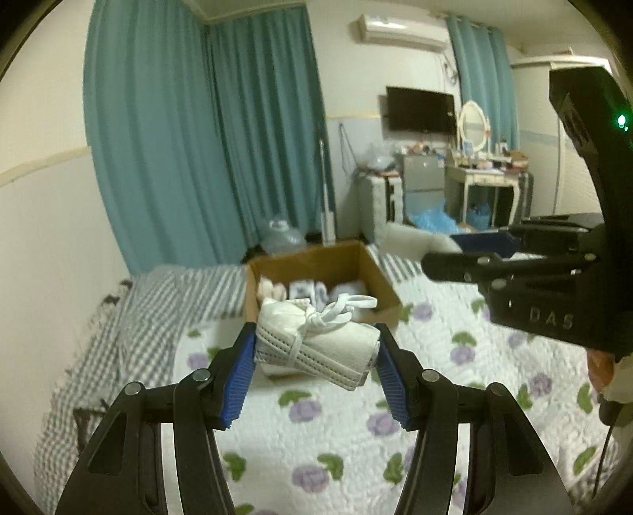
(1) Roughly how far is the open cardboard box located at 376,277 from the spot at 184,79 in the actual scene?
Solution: In the real scene, the open cardboard box located at 376,277 and the spot at 184,79 are separated by 169.5 cm, point to point.
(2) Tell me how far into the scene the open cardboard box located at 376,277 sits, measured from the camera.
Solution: The z-distance from the camera to the open cardboard box located at 376,277 is 40.5 cm.
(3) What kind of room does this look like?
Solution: A bedroom
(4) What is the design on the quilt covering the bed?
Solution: It has purple flowers with green leaves on a white background.
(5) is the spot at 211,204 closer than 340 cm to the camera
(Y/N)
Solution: Y
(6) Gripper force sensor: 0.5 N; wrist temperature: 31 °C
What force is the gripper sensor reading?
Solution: 0.5 N
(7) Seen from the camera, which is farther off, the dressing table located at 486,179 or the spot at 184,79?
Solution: Between the spot at 184,79 and the dressing table located at 486,179, the one that lies farther from the camera is the dressing table located at 486,179.
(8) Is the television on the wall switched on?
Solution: No, its screen is dark.
